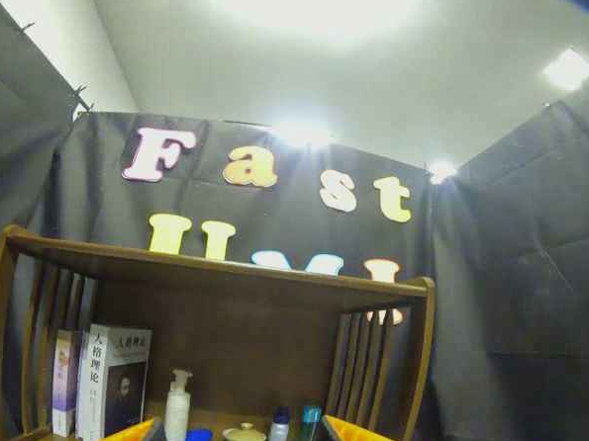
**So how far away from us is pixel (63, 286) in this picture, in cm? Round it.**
44 centimeters

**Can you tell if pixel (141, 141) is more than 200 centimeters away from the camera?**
No

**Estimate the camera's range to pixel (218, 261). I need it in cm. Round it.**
33 centimeters

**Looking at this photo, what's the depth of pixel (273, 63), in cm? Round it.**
241 centimeters

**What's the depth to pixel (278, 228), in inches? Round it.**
50 inches

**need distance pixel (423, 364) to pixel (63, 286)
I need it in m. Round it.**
0.57 meters

